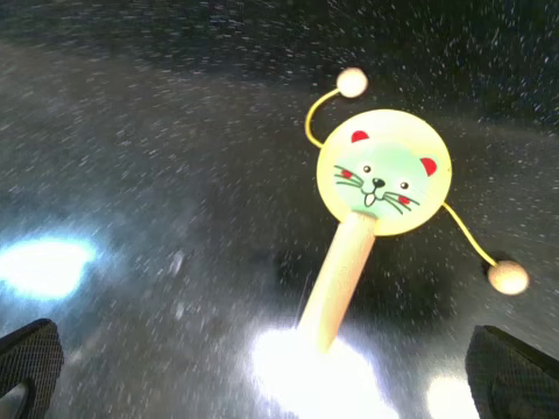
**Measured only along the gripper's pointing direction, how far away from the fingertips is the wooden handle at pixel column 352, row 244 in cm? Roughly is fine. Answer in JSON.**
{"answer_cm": 5}

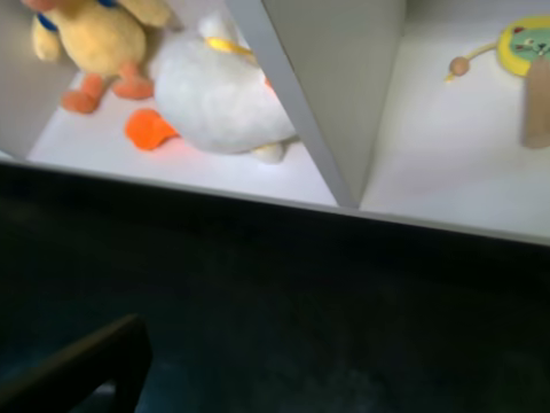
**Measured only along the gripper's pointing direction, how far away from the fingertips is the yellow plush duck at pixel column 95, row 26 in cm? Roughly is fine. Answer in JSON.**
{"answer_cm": 26}

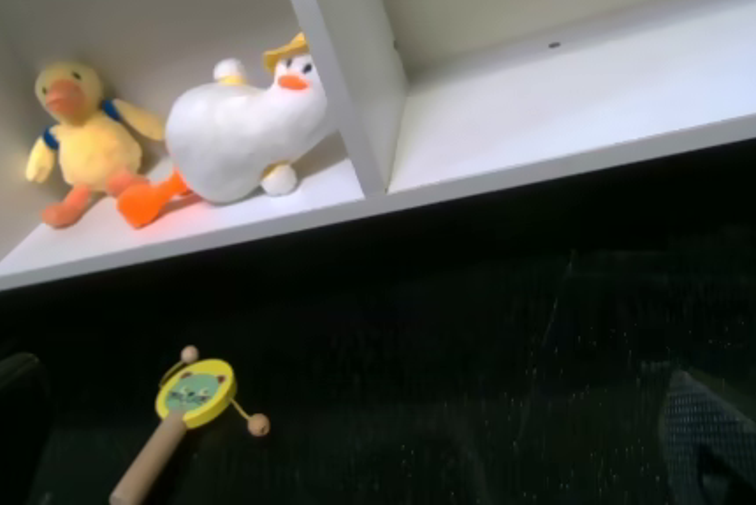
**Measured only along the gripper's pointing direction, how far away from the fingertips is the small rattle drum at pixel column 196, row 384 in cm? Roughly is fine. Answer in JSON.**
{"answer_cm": 19}

